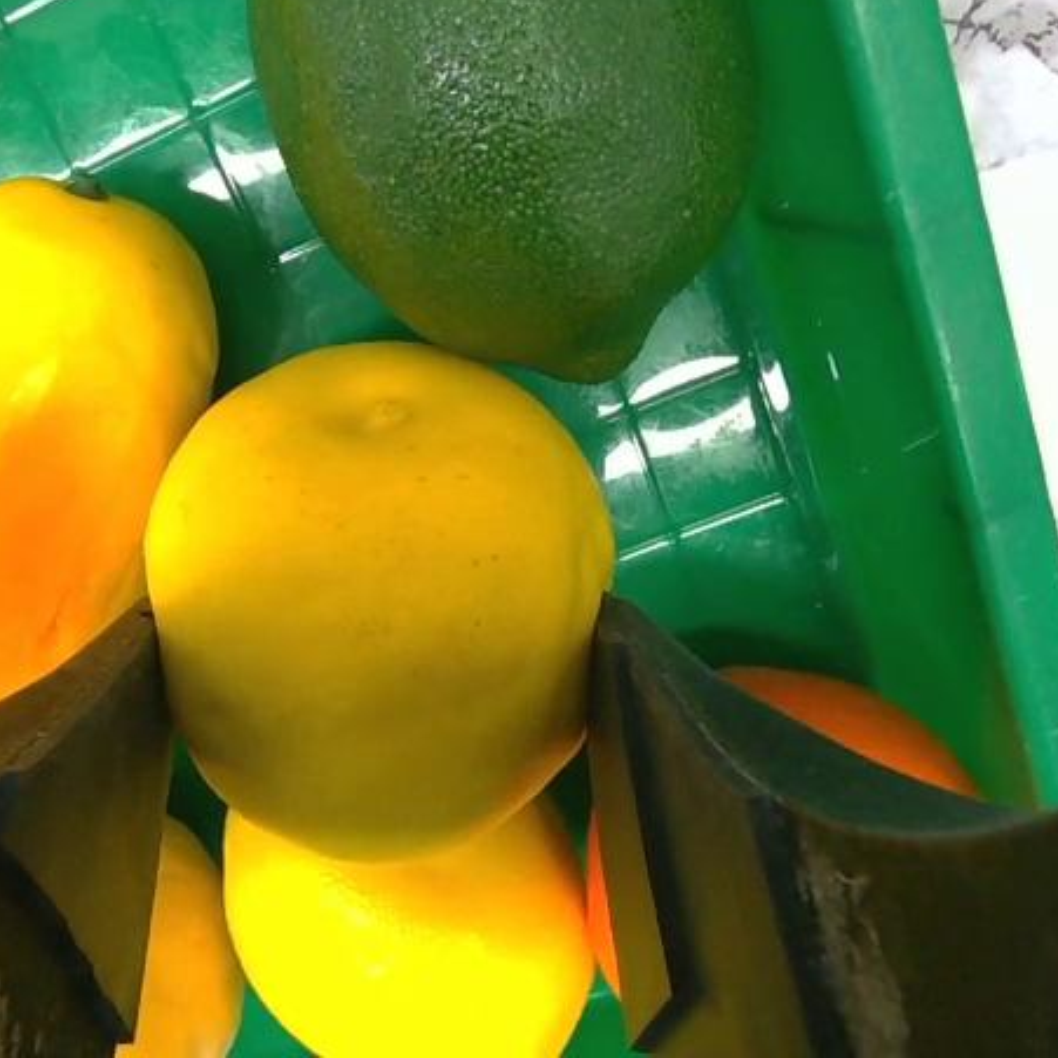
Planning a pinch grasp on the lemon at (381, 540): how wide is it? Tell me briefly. Just about 2.5 inches.
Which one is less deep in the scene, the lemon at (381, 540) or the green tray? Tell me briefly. The nearer one is the lemon.
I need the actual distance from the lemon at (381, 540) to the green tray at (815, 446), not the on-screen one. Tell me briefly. ~4.1 inches
